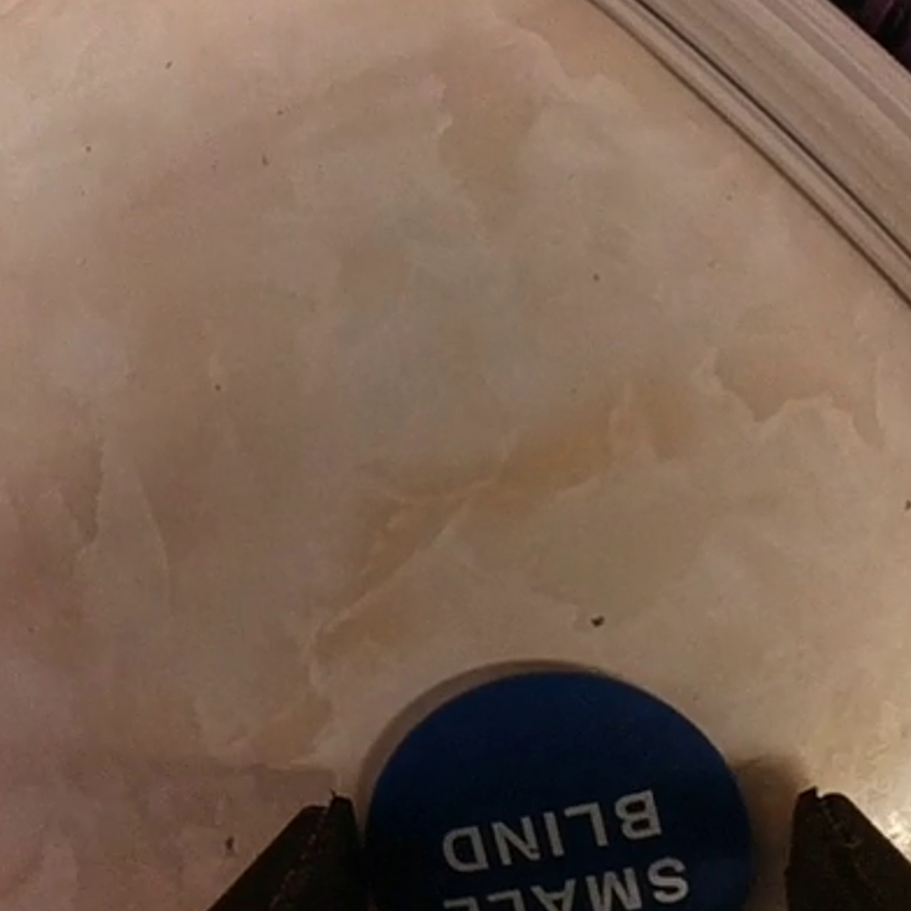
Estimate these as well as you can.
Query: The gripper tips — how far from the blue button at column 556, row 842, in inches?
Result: ~0.1 in
